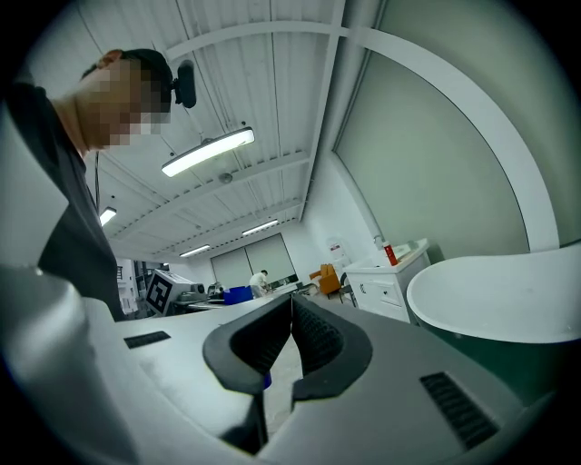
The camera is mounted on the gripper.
[request] From the camera, how far is the point at (222, 215)?
[reply] 3.53 m.
[request] Depth of the point at (274, 111) from the viewer?
[reply] 1.46 m.
[request] Report the depth value at the point at (175, 158).
[reply] 1.20 m.
[request] ok so the point at (176, 193) and the point at (251, 271), which one is further away from the camera in this shot
[reply] The point at (251, 271).
[request] Give the depth of the point at (249, 252) relative to the camera.
[reply] 4.64 m.
[request] Please tell me the depth of the point at (263, 221) as seen from the camera.
[reply] 4.31 m.
